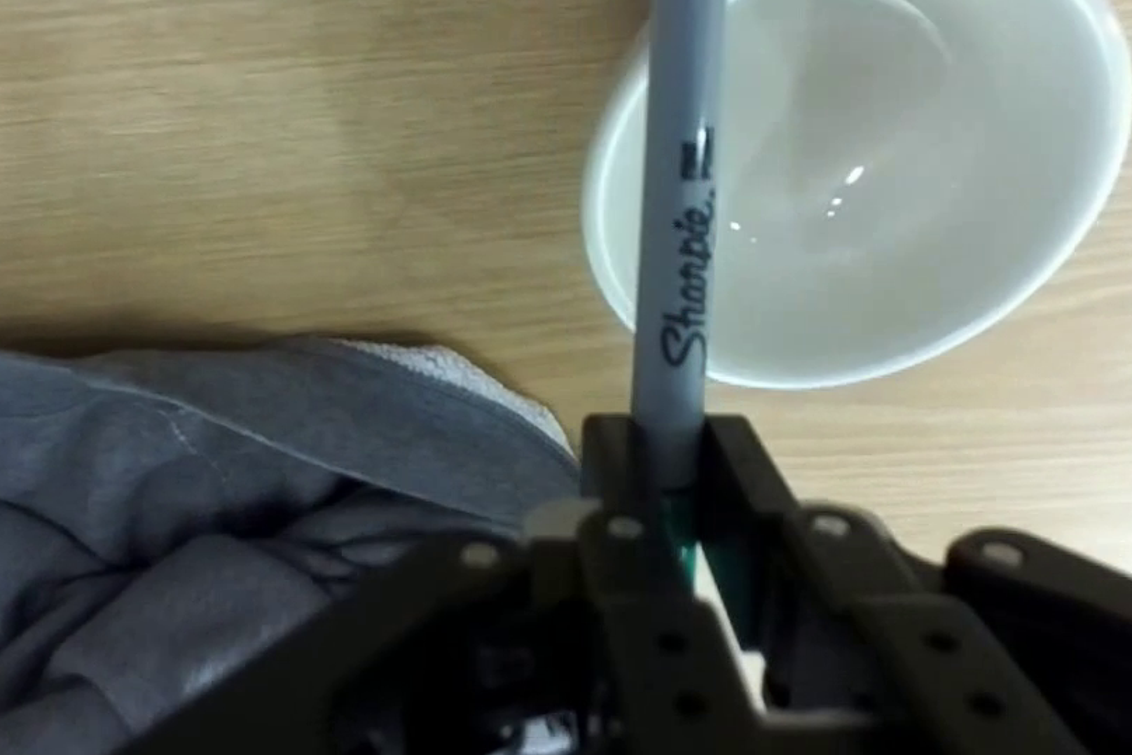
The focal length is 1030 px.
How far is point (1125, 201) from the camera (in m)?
0.330
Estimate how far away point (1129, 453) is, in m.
0.408
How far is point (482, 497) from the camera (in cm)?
33.9
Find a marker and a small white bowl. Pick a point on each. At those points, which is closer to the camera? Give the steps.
Marker: at (677, 238), depth ≈ 15.3 cm
Small white bowl: at (921, 133), depth ≈ 30.9 cm
Compare the depths: 15.3 < 30.9
Answer: marker
